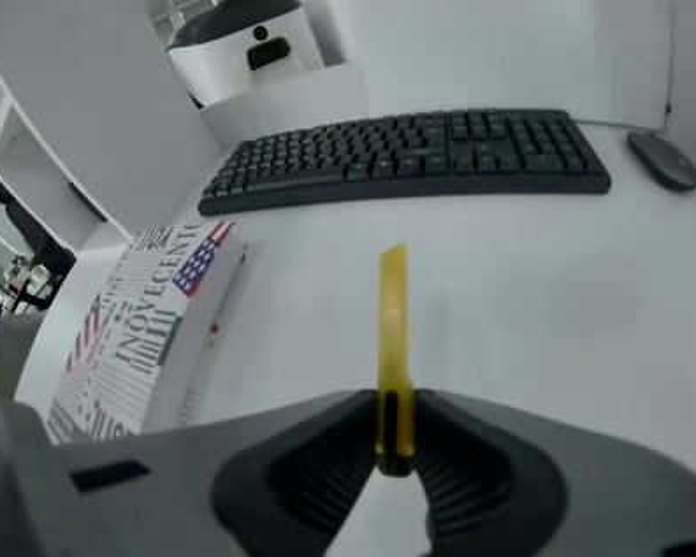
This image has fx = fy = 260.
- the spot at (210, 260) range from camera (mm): 202
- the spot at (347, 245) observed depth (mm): 215
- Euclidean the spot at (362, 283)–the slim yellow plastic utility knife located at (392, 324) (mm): 76
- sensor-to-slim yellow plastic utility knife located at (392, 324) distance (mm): 117
